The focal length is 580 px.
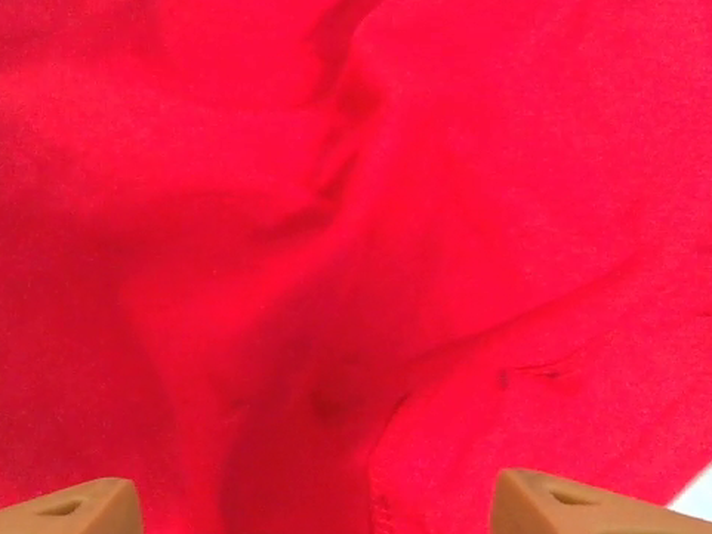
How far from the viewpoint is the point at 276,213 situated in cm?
13.8

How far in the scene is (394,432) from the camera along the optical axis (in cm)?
14.6

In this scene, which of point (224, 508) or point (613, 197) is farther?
point (613, 197)

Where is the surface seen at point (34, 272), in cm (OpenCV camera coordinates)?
(-7.7, 0.1, 13.1)

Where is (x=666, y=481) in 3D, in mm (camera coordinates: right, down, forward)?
(84, 58, 160)

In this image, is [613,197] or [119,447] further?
[613,197]

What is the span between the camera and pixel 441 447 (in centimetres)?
14.8

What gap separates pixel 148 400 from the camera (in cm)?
13.5

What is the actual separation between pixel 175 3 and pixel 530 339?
122 mm

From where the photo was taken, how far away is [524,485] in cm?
8.4

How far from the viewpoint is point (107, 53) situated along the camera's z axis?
0.441 ft

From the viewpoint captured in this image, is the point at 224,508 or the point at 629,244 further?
the point at 629,244

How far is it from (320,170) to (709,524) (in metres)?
0.103

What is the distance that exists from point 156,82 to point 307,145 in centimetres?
3.9

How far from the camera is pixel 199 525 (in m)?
0.135

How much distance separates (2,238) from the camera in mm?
130

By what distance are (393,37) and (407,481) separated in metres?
0.111

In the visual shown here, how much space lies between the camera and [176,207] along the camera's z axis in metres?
0.134

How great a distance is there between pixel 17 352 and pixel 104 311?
0.075 feet

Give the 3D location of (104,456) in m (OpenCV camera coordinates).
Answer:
(-0.061, 0.046, 0.133)

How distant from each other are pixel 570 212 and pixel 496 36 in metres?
0.049
